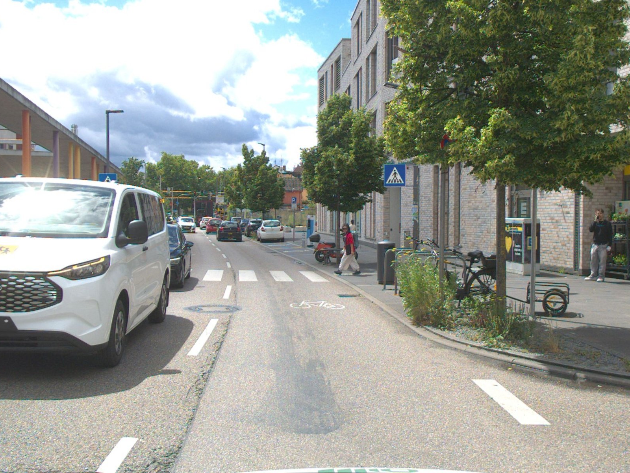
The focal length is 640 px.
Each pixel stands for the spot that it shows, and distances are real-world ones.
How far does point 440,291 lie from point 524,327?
1.53 meters

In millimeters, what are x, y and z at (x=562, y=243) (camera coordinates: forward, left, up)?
(18596, -7330, -187)

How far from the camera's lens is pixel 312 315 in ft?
35.9

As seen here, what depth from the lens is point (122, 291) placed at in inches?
260

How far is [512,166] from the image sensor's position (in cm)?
755

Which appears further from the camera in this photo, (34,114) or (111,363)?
(34,114)

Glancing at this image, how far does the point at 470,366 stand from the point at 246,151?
44.1m

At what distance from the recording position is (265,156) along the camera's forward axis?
50193 mm

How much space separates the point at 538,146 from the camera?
7.74 metres

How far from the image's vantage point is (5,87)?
975 inches

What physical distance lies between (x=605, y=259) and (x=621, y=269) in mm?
1747

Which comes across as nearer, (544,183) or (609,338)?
(609,338)

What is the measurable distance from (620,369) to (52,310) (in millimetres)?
5715

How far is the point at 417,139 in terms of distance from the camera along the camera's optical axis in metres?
10.3

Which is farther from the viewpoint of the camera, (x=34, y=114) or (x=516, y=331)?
(x=34, y=114)

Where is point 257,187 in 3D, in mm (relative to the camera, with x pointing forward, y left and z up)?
(48491, 4386, 3532)

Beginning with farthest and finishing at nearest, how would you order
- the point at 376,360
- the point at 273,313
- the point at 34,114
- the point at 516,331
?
the point at 34,114, the point at 273,313, the point at 516,331, the point at 376,360

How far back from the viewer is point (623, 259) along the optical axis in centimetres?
1658

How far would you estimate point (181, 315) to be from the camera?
34.9 ft

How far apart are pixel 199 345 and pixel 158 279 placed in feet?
4.66

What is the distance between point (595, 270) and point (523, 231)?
8.17ft

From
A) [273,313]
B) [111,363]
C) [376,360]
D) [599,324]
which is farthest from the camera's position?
[273,313]

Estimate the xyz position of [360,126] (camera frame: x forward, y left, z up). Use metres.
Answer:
(22.53, -1.63, 3.72)
